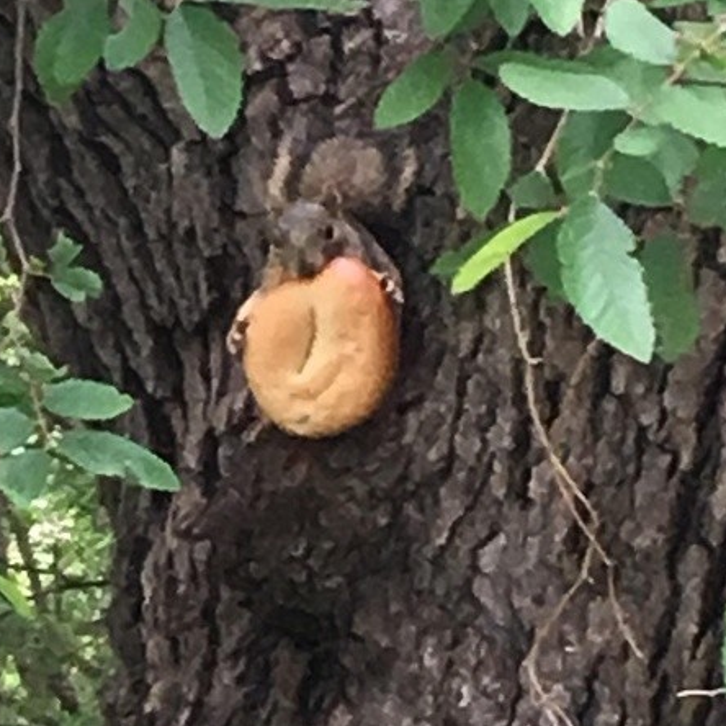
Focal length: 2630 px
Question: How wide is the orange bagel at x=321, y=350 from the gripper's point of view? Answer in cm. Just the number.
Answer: 8.9

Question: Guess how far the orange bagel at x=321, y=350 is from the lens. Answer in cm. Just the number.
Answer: 150.7

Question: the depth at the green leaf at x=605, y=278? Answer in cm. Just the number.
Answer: 115.7

